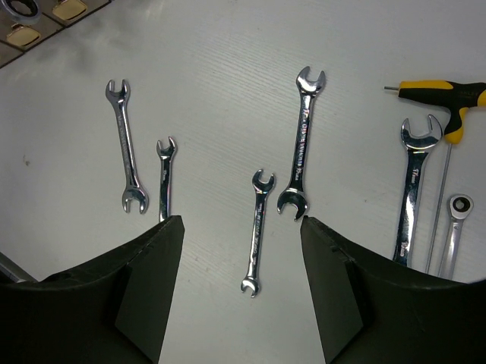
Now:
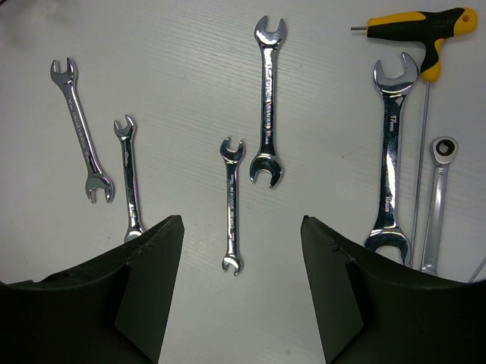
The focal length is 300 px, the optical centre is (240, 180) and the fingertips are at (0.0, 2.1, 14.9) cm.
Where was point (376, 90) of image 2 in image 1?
[402, 144]
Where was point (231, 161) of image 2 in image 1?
[261, 191]
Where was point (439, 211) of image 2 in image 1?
[451, 262]
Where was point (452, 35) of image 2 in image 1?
[476, 105]
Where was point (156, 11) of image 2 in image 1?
[209, 49]
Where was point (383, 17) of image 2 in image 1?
[414, 82]
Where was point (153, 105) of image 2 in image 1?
[195, 131]
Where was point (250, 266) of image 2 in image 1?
[267, 290]
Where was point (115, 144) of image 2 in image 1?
[155, 162]
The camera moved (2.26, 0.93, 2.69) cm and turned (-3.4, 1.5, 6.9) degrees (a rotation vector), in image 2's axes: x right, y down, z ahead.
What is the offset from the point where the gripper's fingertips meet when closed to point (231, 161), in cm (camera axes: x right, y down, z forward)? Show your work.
In image 1: (261, 191)
Lens distortion: small
Corrected for the turn = (261, 191) rotated by (3.4, -1.5, -6.9) degrees = (253, 171)
Parallax in x = 253 - 231 = 22 px
Pixels from centre = 253 - 240 = 13 px
Depth = (focal length * move right - pixels from centre * move ahead) / parallax = (300 * 2.26 - 13 * 2.69) / 22 = (678 - 34.97) / 22 = 643.03 / 22 = 29.2 cm
Right of the camera = (x - centre x) * depth / focal length = (231 - 240) * 29.2 / 300 = -0.9 cm
Down from the camera = (y - centre y) * depth / focal length = (161 - 180) * 29.2 / 300 = -1.8 cm
Offset = (right, down, depth) - fingertips = (-0.9, -1.8, 29.2) - (0.0, 2.1, 14.9) = (-0.9, -3.9, 14.3) cm
Between the fingers? no
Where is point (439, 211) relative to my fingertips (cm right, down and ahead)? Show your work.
In image 1: (451, 262)
Lens distortion: small
Corrected for the turn = (451, 262) rotated by (3.4, -1.5, -6.9) degrees = (444, 217)
Parallax in y = 217 - 211 = 6 px, too small to triangulate
Depth ≈ 24.5 cm
Right of the camera ≈ 16.5 cm
Down from the camera ≈ 2.5 cm
Offset = (right, down, depth) - fingertips = (16.5, 2.5, 24.5) - (0.0, 2.1, 14.9) = (16.5, 0.4, 9.6) cm
Between the fingers? no
